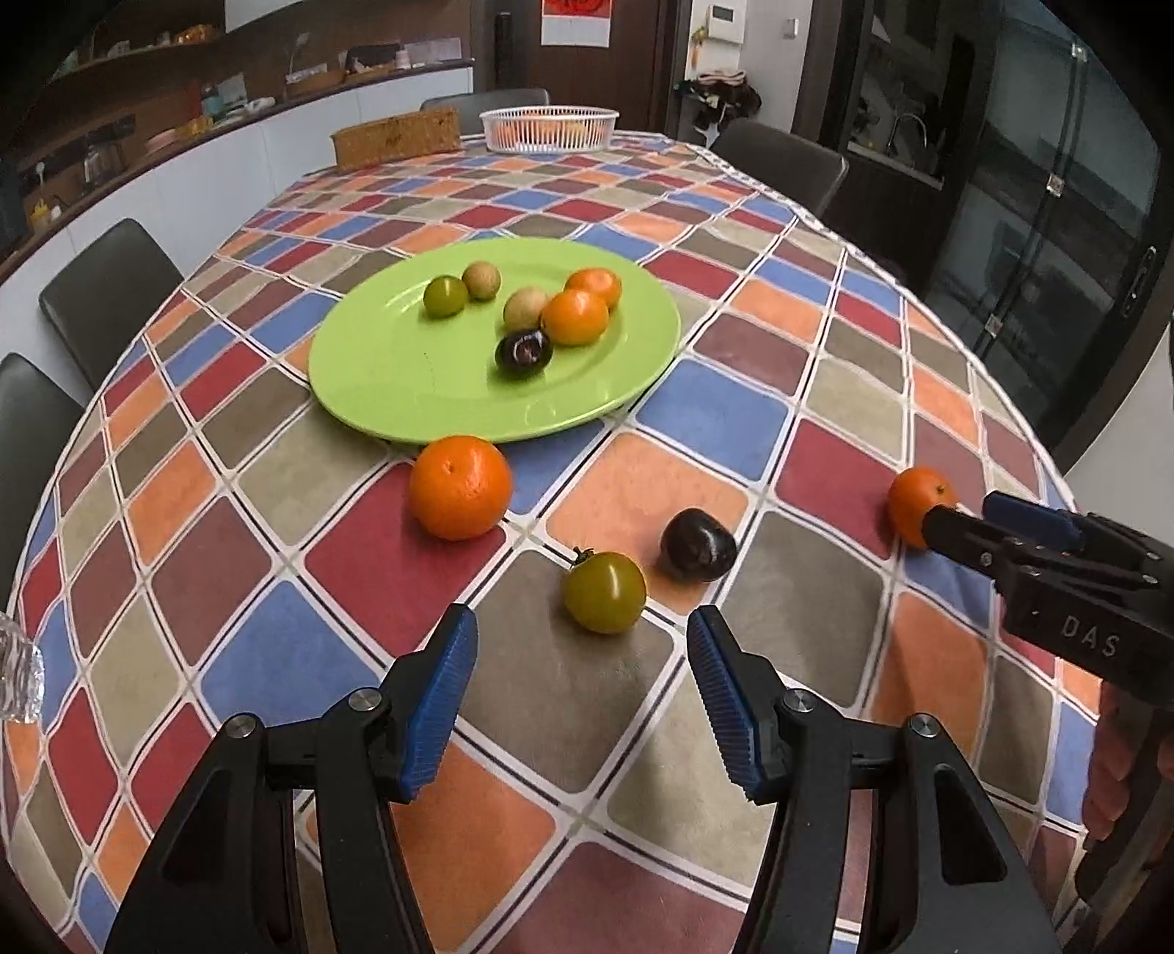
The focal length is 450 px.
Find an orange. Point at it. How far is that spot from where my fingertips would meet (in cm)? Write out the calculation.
Where the fingertips would meet: at (581, 616), depth ≈ 13.1 cm
Orange: at (461, 486), depth ≈ 15.6 cm
Forward = object depth − fingertip depth = 15.6 − 13.1 = 2.5 cm
Right of the fingertips ≈ -4.3 cm
Down from the fingertips ≈ -3.9 cm
Distance = √(forward² + right² + down²) = √(2.5² + (-4.3)² + (-3.9)²) = 6.3 cm
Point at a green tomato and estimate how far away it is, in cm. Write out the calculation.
Location: (604, 591)
Edges: (562, 580), (645, 604)
Size in the image = √((645 − 562)² + (604 − 580)²) = 86 px
Actual size ≈ 2.9 cm
Distance from the camera = focal length × actual size / size in the image = 450 × 2.9 / 86 = 15.2 cm
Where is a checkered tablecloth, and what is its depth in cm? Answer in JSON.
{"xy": [514, 705], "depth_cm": 14.2}
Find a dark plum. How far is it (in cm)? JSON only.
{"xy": [698, 544], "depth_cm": 15.7}
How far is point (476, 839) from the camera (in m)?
0.113
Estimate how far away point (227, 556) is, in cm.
16.6
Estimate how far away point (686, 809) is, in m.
0.121
